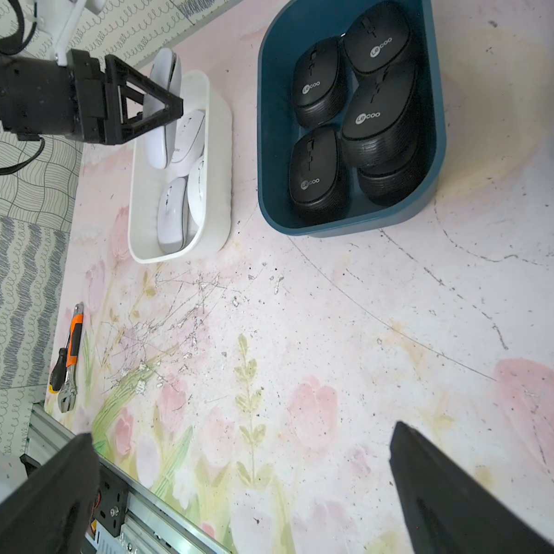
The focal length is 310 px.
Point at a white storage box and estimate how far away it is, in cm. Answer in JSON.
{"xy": [216, 210], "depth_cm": 40.1}
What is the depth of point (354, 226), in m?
0.264
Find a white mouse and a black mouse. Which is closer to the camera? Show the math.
White mouse: at (173, 202), depth: about 46.8 cm
Black mouse: at (321, 75), depth: about 33.3 cm
Depths: 33.3 < 46.8
Closer: black mouse
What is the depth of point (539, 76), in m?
0.246
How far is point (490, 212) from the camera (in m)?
0.253
